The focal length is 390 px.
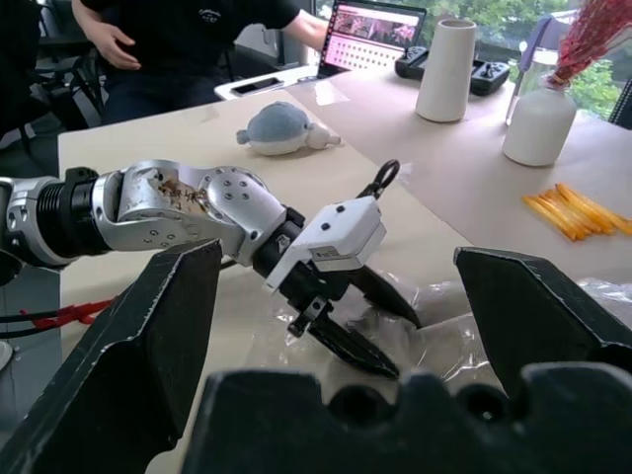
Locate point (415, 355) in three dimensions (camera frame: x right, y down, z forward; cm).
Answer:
(7.3, 8.5, 27.0)

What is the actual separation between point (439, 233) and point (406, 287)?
0.092 m

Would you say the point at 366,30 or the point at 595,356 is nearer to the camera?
the point at 595,356

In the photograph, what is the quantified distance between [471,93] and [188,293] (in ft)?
2.332

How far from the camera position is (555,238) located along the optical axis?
382 mm

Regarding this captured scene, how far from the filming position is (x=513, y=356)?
0.079 metres

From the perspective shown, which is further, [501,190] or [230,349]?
[501,190]

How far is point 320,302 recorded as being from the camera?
24.3 centimetres

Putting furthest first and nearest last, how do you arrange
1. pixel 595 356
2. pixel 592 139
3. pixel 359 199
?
pixel 592 139, pixel 359 199, pixel 595 356

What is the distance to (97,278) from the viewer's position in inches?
13.80

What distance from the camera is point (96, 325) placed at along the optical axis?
6.2cm

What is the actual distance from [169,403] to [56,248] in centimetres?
25.0

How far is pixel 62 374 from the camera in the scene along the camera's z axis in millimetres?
56

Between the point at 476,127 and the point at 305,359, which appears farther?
the point at 476,127

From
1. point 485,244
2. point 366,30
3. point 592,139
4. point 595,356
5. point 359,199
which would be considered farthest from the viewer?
point 366,30

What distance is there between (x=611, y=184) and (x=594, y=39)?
16.4cm

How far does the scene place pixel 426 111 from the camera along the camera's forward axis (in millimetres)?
589

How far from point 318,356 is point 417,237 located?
0.167 meters

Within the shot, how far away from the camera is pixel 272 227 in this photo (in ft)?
0.884

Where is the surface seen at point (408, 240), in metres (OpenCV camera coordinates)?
(0.097, 0.007, 0.383)

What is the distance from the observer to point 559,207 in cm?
41.6

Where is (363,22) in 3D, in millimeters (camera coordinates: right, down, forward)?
(128, -509, 924)
